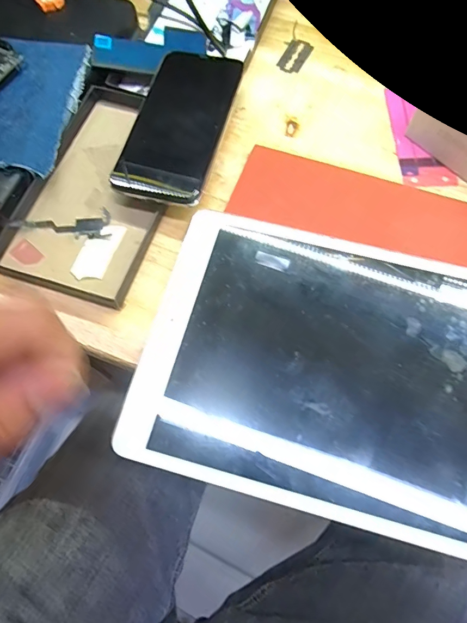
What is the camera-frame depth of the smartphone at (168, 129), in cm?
30.9
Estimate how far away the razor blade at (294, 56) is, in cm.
36.7
